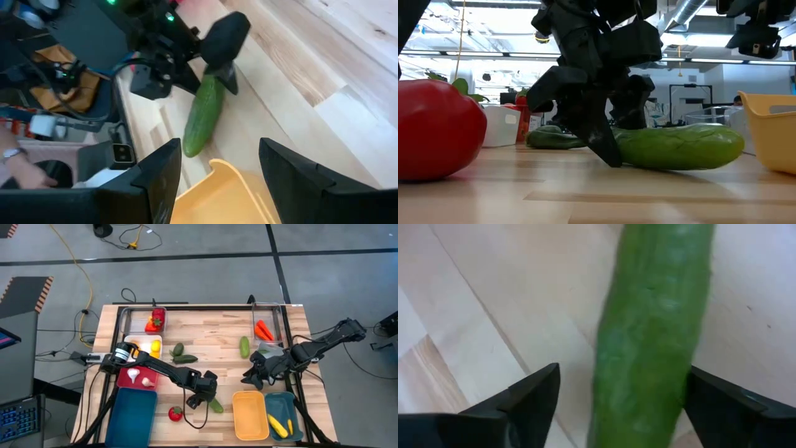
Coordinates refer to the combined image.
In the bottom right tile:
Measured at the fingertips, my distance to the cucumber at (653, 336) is 3.3 centimetres.
